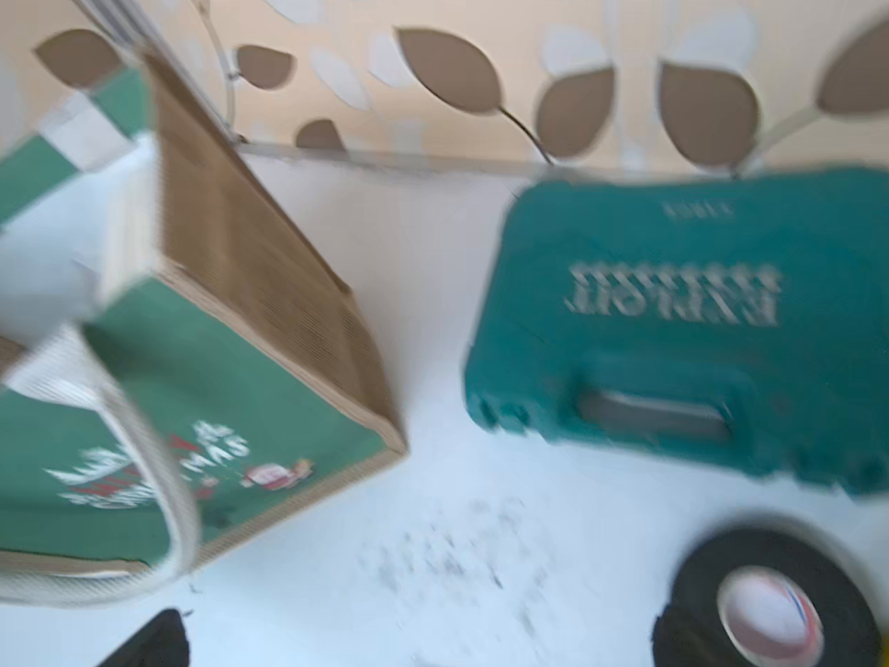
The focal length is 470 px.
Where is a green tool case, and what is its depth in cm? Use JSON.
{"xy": [701, 320], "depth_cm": 28.5}
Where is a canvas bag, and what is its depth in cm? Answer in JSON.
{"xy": [218, 384], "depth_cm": 24.9}
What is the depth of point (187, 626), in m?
0.38
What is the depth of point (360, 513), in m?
0.37
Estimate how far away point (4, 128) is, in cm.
54.5
